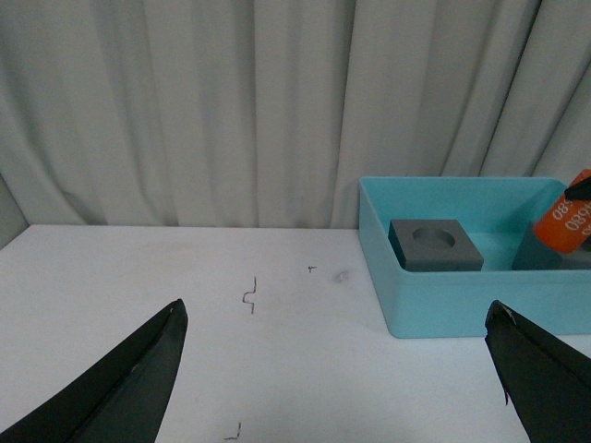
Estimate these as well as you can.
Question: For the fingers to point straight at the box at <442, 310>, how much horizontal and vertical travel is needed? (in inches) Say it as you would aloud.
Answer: Right by six inches / down by eight inches.

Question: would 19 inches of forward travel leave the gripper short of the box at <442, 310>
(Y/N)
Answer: N.

